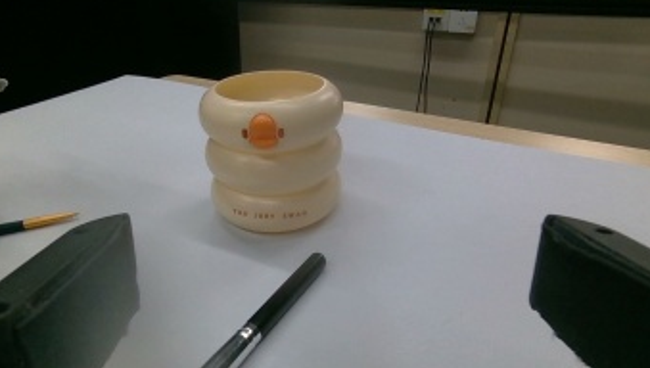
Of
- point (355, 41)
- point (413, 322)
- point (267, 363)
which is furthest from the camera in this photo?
point (355, 41)

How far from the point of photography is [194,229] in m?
0.31

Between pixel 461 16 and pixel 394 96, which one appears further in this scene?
pixel 394 96

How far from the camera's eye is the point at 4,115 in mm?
537

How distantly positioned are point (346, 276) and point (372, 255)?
2.9 centimetres

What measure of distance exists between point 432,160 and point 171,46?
55.26 inches

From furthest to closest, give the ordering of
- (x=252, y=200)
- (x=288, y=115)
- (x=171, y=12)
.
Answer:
(x=171, y=12) → (x=252, y=200) → (x=288, y=115)

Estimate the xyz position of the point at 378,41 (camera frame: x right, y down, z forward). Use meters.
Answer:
(0.197, -0.531, 1.585)

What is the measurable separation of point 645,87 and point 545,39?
1.026 feet

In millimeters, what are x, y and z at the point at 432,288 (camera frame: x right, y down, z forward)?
(65, 64, 257)

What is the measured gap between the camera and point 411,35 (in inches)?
60.05

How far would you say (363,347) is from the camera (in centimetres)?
21.7

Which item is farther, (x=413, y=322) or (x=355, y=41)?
(x=355, y=41)

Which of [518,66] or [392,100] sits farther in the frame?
[392,100]

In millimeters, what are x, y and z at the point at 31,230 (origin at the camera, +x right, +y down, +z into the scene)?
(-230, 37, 309)

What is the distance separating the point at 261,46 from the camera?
182.5 centimetres

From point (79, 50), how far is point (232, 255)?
4.237ft

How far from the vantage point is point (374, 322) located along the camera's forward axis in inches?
9.18

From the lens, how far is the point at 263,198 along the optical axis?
0.944 ft

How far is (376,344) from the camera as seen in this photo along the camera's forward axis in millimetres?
220

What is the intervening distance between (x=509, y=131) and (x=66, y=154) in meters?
0.52

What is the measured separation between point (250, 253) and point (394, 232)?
0.347 feet

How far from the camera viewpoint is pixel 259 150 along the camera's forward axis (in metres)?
0.27
